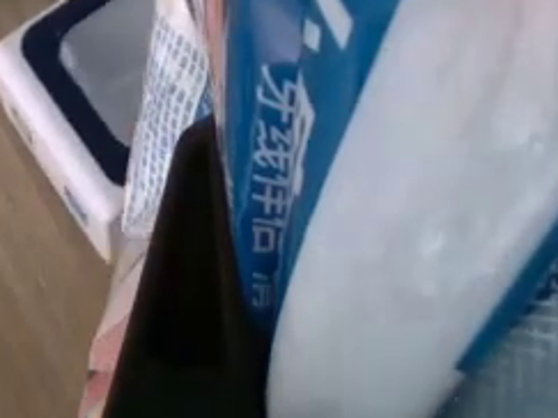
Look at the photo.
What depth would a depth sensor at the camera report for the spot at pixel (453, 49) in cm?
6.4 centimeters

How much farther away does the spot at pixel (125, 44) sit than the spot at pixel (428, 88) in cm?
21.0 centimeters

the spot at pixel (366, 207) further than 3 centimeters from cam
Yes

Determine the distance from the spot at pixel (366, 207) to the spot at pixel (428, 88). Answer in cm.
1.2 centimeters

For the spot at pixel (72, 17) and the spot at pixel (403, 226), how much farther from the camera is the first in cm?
20.9 centimeters

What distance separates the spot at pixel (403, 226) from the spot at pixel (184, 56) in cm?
6.9 centimeters

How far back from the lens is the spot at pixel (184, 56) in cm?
12.7 centimeters

